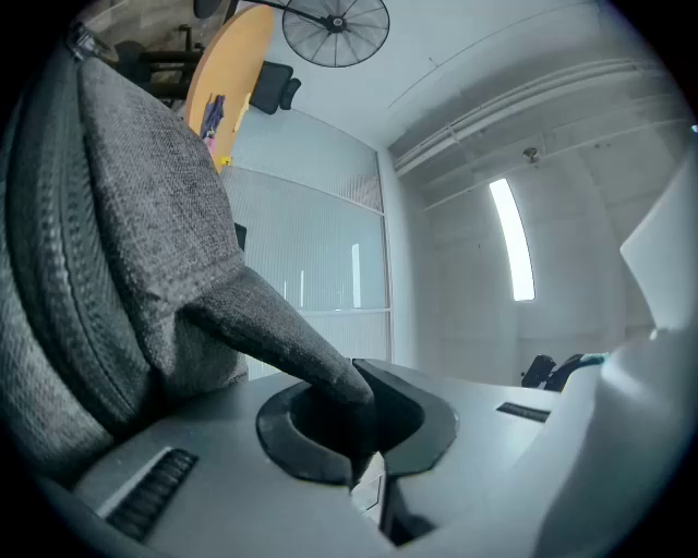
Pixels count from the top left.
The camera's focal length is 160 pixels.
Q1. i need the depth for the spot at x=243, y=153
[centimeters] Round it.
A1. around 102 cm

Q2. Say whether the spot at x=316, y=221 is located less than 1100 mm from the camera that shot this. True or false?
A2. false

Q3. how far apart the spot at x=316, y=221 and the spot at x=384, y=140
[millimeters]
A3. around 1918 mm

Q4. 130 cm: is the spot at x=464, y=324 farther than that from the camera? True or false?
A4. true

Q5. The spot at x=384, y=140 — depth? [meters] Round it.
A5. around 2.04 m

